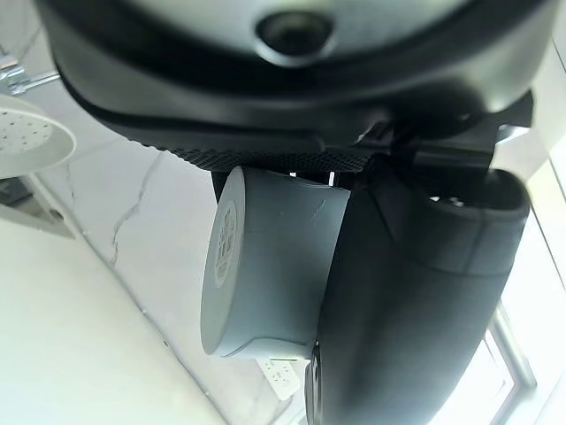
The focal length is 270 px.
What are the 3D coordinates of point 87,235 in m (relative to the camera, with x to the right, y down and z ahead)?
(-0.458, 0.024, 0.592)

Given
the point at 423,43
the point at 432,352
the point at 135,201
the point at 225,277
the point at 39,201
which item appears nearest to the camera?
the point at 423,43

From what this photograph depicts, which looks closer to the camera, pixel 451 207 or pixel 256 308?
pixel 451 207

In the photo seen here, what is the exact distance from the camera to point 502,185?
0.183 ft

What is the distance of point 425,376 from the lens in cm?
6.5

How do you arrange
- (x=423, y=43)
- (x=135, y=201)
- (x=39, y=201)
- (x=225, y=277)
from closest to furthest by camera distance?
(x=423, y=43) < (x=225, y=277) < (x=39, y=201) < (x=135, y=201)

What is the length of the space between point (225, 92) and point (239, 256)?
4.5 cm

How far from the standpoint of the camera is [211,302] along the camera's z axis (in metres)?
0.10

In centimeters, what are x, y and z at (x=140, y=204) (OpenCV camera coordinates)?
(-37.2, -4.5, 64.2)

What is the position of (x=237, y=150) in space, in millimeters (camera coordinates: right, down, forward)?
(-13, -17, 62)

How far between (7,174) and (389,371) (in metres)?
0.56

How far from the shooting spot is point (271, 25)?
0.04m

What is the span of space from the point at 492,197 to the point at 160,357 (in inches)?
25.84

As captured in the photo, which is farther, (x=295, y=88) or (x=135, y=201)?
(x=135, y=201)

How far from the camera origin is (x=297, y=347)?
8.3 cm

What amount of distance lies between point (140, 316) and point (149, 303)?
52 mm

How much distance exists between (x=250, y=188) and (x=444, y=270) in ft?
0.19

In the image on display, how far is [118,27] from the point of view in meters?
0.04

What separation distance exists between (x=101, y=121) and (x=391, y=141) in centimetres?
6.5

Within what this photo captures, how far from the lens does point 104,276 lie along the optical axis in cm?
53.1

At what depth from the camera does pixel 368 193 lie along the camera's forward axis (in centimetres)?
6.3

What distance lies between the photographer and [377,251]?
0.200 feet

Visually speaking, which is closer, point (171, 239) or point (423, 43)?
point (423, 43)
